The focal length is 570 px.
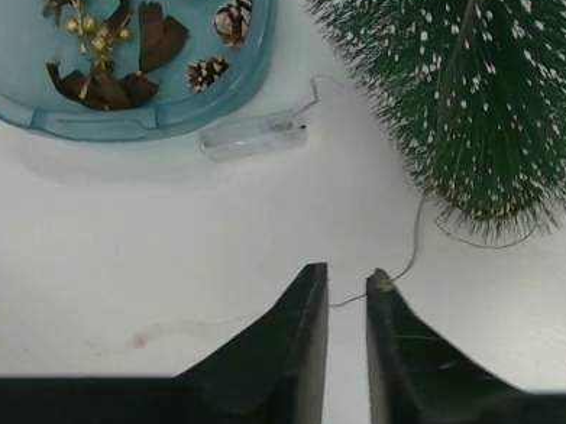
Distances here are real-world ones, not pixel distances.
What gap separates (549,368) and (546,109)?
0.758ft

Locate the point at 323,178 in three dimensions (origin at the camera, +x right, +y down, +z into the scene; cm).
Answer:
(3.2, -2.6, 43.5)

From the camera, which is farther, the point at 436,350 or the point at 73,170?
the point at 73,170

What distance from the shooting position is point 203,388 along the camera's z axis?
0.074 metres

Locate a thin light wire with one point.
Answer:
[416,240]

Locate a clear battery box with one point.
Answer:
[254,132]

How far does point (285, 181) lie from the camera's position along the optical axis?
445 mm

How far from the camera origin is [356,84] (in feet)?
1.435

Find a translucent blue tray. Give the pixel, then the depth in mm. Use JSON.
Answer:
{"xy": [9, 80], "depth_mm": 466}

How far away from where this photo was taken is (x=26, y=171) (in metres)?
0.527

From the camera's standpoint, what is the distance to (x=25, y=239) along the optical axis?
51.6 centimetres

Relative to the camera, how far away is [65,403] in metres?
0.035

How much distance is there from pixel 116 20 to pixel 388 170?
0.267 m

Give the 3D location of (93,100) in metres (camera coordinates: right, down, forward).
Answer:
(-0.158, -0.093, 0.491)

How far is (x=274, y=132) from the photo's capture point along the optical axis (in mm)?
433

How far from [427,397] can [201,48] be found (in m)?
0.449

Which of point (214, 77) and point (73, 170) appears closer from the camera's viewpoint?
point (214, 77)

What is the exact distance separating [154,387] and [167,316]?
441 millimetres

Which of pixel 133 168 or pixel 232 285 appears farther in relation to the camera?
pixel 133 168

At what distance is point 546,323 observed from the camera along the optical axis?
37.1 centimetres
